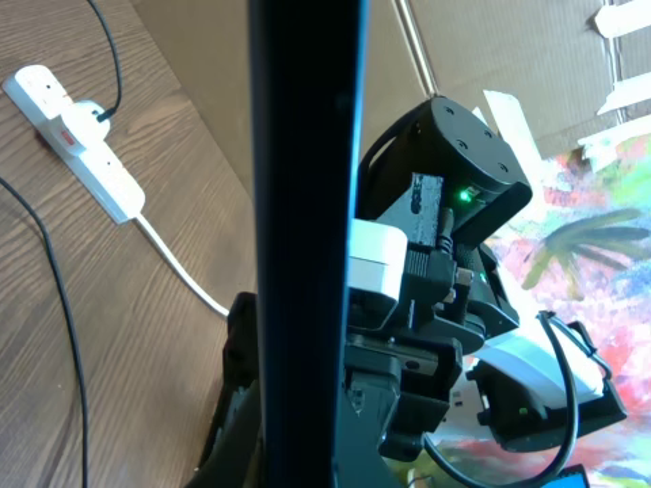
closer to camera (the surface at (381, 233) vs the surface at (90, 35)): the surface at (381, 233)
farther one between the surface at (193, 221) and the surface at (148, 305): the surface at (193, 221)
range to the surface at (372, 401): 167 millimeters
